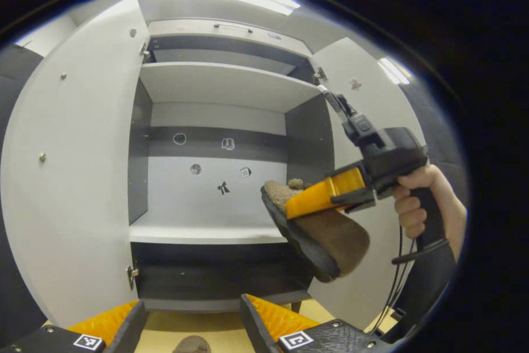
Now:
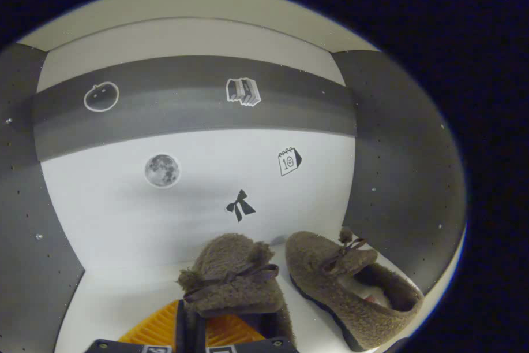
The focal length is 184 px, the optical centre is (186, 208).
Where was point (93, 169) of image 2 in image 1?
[113, 179]
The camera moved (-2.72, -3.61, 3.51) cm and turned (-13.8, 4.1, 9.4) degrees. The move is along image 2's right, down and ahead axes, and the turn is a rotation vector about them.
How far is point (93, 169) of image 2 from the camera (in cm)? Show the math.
In image 1: (113, 179)
Lens distortion: too large to triangulate
Estimated depth ≈ 20.9 cm
